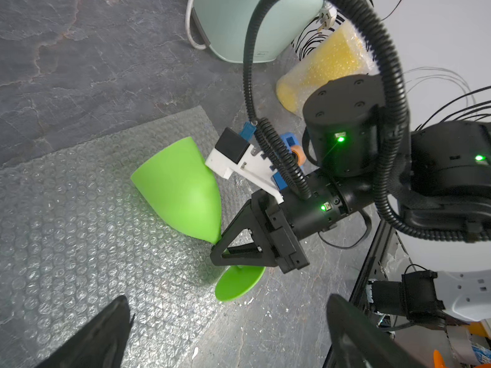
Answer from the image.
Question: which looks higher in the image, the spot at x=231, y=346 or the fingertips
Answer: The fingertips

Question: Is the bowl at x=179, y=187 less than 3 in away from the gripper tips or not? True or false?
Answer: False

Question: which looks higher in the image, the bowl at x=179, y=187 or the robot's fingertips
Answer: The bowl at x=179, y=187

